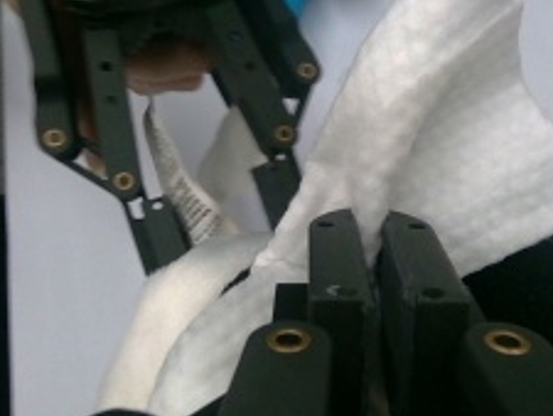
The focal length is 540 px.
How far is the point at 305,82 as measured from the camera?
0.582ft

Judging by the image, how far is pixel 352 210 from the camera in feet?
0.379

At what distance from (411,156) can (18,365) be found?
0.222m

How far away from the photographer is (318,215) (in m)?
0.120

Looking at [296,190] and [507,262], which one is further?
[296,190]

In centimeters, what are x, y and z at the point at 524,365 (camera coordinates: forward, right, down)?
(6.2, 3.0, 1.9)

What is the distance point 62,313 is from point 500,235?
0.740 ft

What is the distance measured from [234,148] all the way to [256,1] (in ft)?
0.168

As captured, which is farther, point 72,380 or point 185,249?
point 72,380

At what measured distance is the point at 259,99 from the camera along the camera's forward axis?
17.5cm

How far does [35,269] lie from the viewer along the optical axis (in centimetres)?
28.8

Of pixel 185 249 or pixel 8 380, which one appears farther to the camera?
pixel 8 380

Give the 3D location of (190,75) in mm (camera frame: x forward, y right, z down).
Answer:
(221, -35, -54)

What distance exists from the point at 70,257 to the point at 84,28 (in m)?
0.158

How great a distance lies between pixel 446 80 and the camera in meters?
0.110

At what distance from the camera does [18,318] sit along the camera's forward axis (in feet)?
0.895

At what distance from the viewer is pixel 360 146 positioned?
4.37 inches
